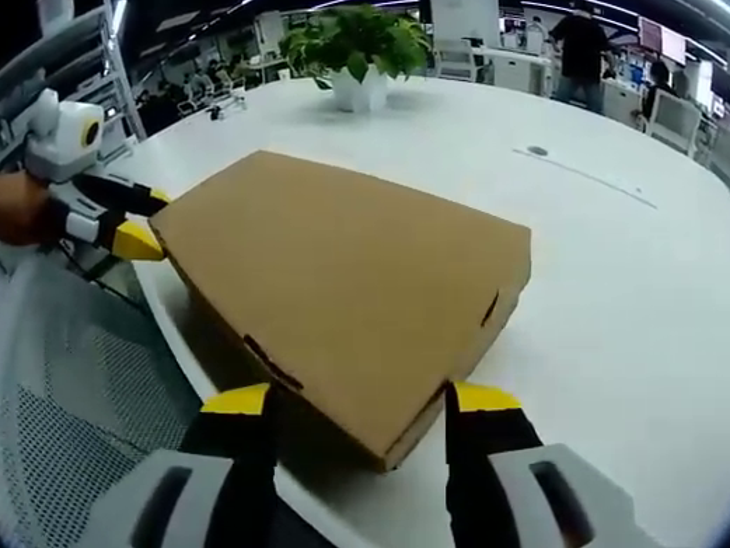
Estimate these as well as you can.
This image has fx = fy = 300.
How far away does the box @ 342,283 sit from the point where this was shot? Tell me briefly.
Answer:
Estimated at 143 millimeters.
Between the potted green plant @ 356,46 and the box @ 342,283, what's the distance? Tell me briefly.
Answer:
Roughly 632 millimeters.
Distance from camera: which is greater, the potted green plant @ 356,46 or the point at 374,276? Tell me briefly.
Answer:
The more distant is the potted green plant @ 356,46.
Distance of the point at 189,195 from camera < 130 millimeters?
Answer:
No.
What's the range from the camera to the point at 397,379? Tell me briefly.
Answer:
Somewhere near 104 millimeters.
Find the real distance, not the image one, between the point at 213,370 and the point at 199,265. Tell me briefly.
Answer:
I get 106 millimeters.
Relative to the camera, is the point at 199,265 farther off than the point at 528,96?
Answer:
No.
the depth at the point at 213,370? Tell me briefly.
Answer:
I'd estimate 222 millimeters.
